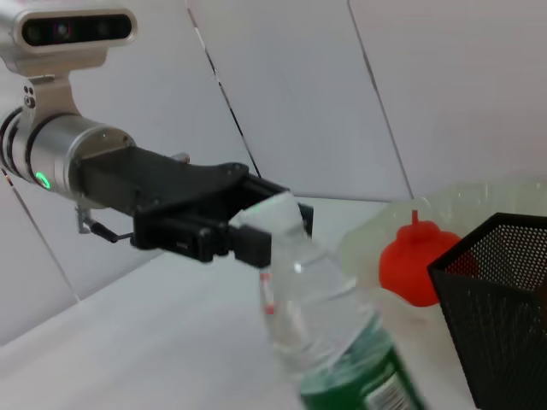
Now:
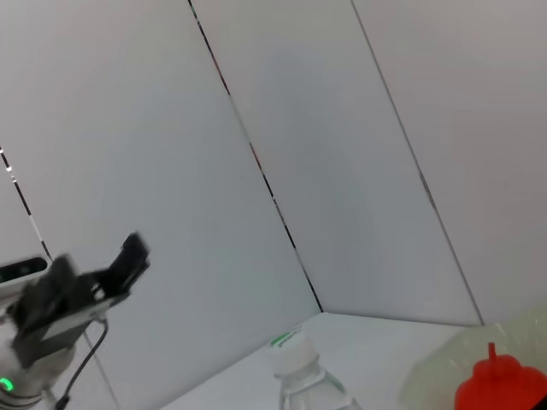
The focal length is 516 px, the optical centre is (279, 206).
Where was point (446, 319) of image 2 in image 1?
[380, 197]
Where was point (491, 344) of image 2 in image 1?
[414, 211]
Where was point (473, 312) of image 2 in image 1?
[404, 189]
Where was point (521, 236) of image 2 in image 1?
[454, 115]
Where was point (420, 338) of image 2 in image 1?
[355, 214]
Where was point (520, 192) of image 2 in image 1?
[457, 71]
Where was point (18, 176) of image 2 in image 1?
out of view
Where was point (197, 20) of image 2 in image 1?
out of view
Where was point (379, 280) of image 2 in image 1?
[321, 161]
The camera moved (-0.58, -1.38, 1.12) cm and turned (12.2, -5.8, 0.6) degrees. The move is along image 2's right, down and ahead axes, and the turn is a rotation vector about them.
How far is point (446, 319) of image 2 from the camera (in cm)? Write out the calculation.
In image 1: (380, 197)
Lens distortion: small
Corrected for the turn = (380, 197) rotated by (-12.2, 5.8, -0.6) degrees = (439, 308)
Shift in y = 308 - 319 = -11 px
Pixels from centre = 308 - 206 = 102 px
Depth = (focal length * move down - pixels from centre * move ahead) / shift = (516 * (-1.38) - 102 * 1.12) / (-11) = (-712.08 - 114.24) / (-11) = -826.32 / (-11) = 75.1 cm
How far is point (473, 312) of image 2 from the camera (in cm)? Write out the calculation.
In image 1: (404, 189)
Lens distortion: small
Corrected for the turn = (404, 189) rotated by (-12.2, 5.8, -0.6) degrees = (464, 300)
Shift in y = 300 - 312 = -12 px
Pixels from centre = 300 - 206 = 94 px
Depth = (focal length * move down - pixels from centre * move ahead) / shift = (516 * (-1.38) - 94 * 1.12) / (-12) = (-712.08 - 105.28) / (-12) = -817.36 / (-12) = 68.1 cm
